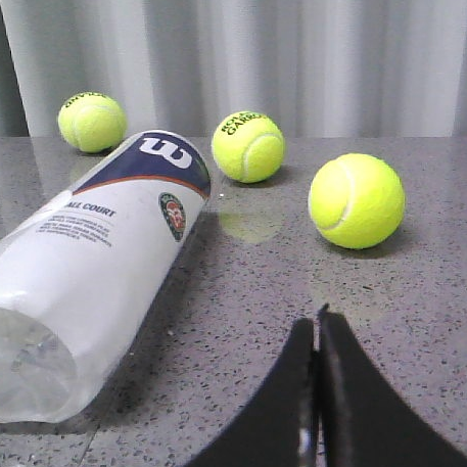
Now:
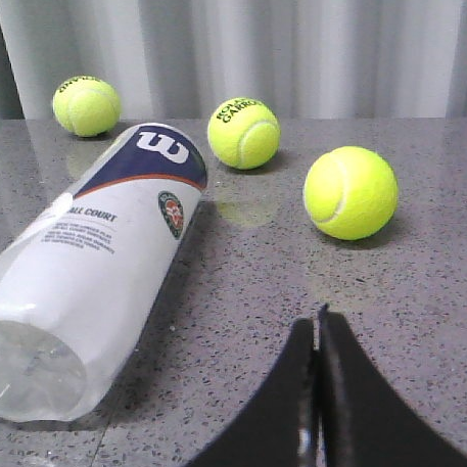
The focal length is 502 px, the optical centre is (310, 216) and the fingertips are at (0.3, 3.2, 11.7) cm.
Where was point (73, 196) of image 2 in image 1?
[72, 193]
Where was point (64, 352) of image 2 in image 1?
[54, 344]
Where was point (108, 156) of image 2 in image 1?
[110, 159]
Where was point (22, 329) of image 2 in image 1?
[10, 318]
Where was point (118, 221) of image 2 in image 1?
[116, 217]
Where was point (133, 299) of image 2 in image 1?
[129, 294]
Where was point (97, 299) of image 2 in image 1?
[91, 291]
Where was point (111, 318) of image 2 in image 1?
[106, 311]
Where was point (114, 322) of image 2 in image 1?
[109, 316]
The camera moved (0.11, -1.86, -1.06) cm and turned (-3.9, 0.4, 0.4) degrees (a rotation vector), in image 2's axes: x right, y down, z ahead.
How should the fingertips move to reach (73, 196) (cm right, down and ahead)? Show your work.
Match in image 1: (72, 193)
Lens distortion: small
With the camera's turn undone = (72, 193) rotated by (3.9, -0.4, -0.4) degrees = (66, 160)
Disparity in y = 160 - 196 = -36 px
Pixels from centre = 160 - 216 = -56 px
Depth = (focal length × move down - pixels from centre × move ahead) / disparity = (502 × (-1.86) - (-56) × (-1.06)) / (-36) = (-933.72 - 59.36) / (-36) = -993.08 / (-36) = 27.6 cm
Right of the camera = (x - centre x) × depth / focal length = (73 - 310) × 27.6 / 502 = -13.0 cm
Down from the camera = (y - centre y) × depth / focal length = (196 - 216) × 27.6 / 502 = -1.1 cm
From the fingertips = (right, down, depth) - fingertips = (-13.0, -1.1, 27.6) - (0.3, 3.2, 11.7) = (-13.3, -4.3, 15.9) cm
Between the fingers? no
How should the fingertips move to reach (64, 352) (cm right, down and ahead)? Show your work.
Match in image 1: (54, 344)
Lens distortion: small
With the camera's turn undone = (54, 344) rotated by (3.9, -0.4, -0.4) degrees = (54, 310)
Disparity in y = 310 - 352 = -42 px
Pixels from centre = 310 - 216 = 94 px
Depth = (focal length × move down - pixels from centre × move ahead) / disparity = (502 × (-1.86) - 94 × (-1.06)) / (-42) = (-933.72 - (-99.64)) / (-42) = -834.08 / (-42) = 19.9 cm
Right of the camera ≈ -9.6 cm
Down from the camera ≈ 5.3 cm
From the fingertips = (right, down, depth) - fingertips = (-9.6, 5.3, 19.9) - (0.3, 3.2, 11.7) = (-9.9, 2.1, 8.2) cm
Between the fingers? no
